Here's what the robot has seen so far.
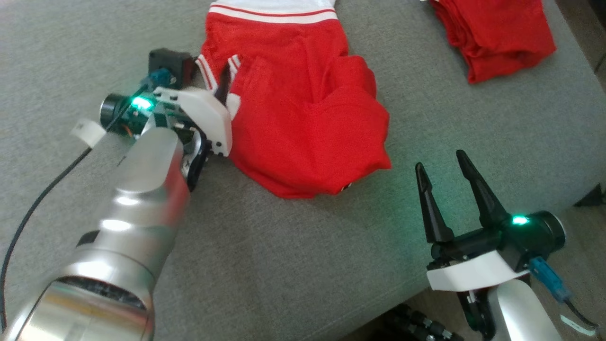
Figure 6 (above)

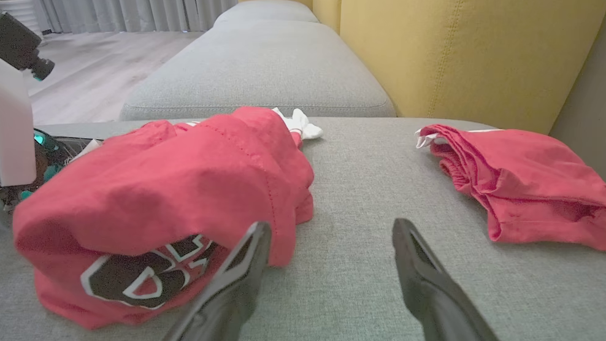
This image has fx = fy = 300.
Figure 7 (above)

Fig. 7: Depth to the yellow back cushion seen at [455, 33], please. 20.0 in
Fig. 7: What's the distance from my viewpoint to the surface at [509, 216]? 7.9 in
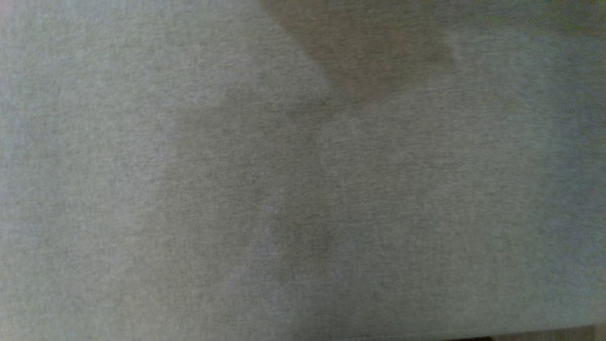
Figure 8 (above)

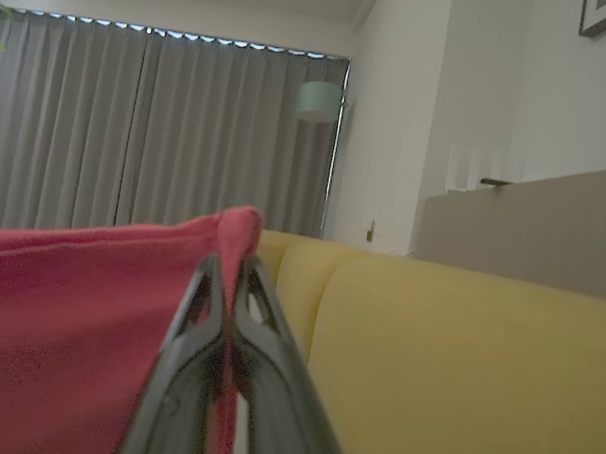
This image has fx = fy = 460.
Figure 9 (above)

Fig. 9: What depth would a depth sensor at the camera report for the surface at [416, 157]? 66.0 in
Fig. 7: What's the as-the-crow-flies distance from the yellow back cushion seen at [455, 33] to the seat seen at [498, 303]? 18.9 in
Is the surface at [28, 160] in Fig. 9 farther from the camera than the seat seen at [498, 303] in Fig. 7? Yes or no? yes
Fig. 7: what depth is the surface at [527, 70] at 20.2 in
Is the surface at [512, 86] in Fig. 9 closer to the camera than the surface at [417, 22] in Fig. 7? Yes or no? no
